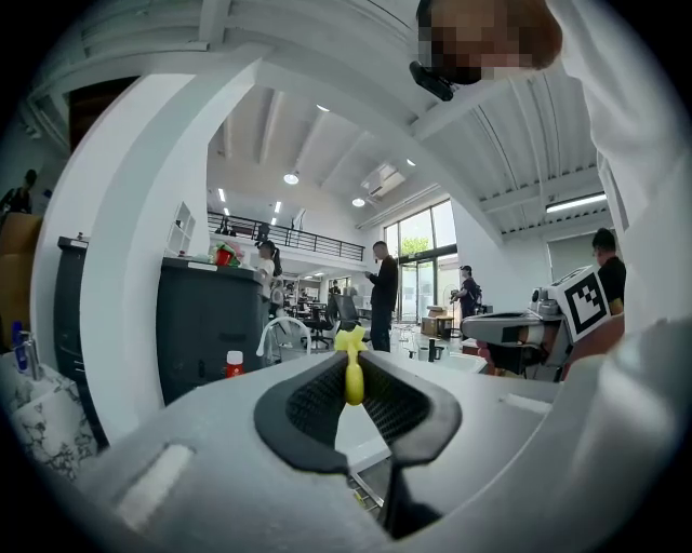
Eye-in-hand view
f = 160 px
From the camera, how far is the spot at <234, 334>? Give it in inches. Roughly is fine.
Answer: 25
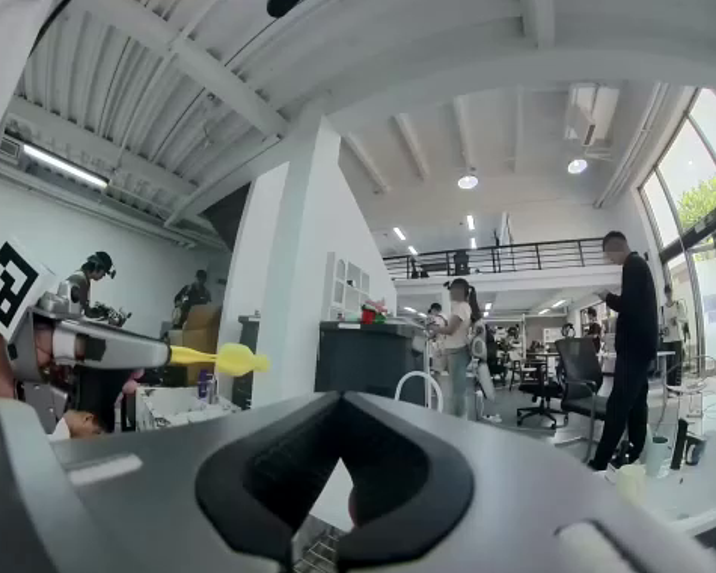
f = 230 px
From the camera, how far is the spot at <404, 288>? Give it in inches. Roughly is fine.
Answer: 249
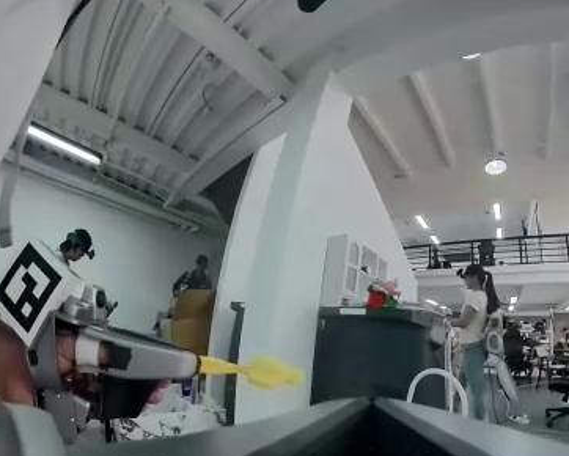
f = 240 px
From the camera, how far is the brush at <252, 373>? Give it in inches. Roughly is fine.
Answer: 8
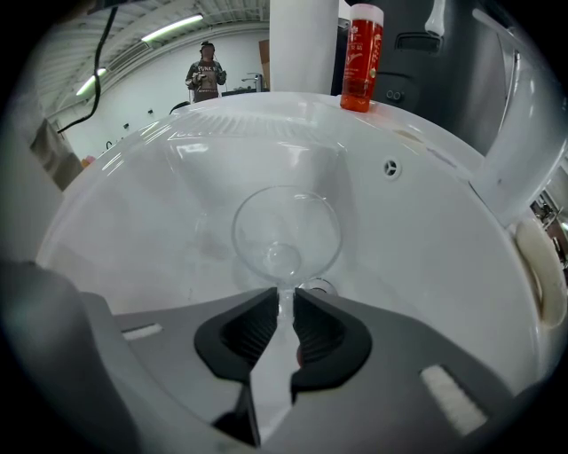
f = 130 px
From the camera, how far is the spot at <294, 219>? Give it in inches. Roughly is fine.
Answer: 8
